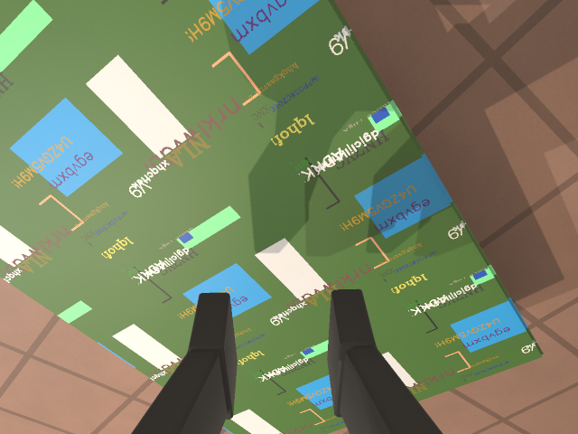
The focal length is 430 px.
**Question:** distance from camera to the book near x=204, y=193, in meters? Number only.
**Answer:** 0.118

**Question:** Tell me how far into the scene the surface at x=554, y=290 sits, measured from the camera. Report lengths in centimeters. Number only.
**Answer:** 17.8

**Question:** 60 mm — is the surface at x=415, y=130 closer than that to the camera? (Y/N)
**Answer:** N

